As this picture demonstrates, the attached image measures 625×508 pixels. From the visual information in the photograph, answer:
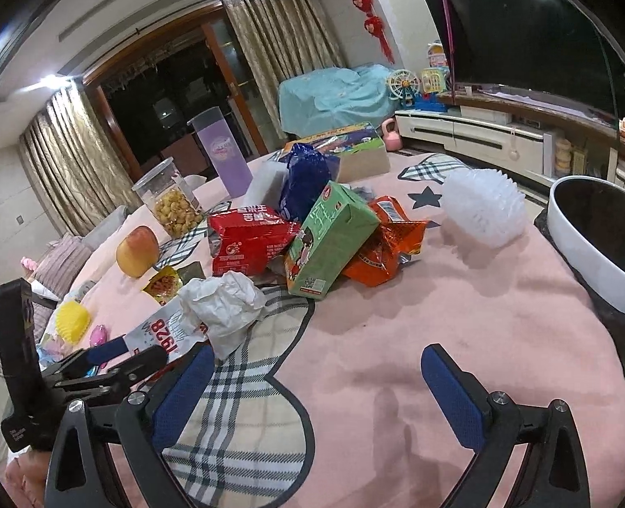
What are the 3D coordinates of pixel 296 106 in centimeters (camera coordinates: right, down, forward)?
(-14.9, -131.5, 197.6)

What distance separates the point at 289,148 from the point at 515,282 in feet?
1.447

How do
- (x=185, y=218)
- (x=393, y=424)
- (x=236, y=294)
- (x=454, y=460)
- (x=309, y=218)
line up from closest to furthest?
(x=454, y=460) → (x=393, y=424) → (x=236, y=294) → (x=309, y=218) → (x=185, y=218)

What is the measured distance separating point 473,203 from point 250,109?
2788mm

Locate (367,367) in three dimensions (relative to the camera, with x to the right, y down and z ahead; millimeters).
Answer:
(34, 70, 143)

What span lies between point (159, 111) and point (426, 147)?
3.303 metres

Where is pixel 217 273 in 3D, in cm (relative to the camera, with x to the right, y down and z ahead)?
(-7.6, 1.5, 19.2)

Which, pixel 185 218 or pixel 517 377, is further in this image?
pixel 185 218

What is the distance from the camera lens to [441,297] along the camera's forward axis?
16.3 centimetres

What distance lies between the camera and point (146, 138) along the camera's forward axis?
2.712m

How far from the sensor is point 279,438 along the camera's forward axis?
4.83 inches

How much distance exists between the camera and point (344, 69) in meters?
1.857

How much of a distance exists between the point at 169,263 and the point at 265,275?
8.58 inches

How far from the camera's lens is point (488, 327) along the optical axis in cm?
12.9

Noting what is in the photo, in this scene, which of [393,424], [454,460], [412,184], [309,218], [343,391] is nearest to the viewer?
[454,460]

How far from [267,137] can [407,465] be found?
9.414 feet

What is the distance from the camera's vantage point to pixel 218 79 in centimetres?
255.0

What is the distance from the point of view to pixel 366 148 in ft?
1.103

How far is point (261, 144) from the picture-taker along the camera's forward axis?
8.467 ft

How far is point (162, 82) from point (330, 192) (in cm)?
370.7

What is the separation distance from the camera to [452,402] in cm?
7.0

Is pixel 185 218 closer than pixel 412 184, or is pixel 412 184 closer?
pixel 412 184

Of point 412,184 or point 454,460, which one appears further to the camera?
point 412,184
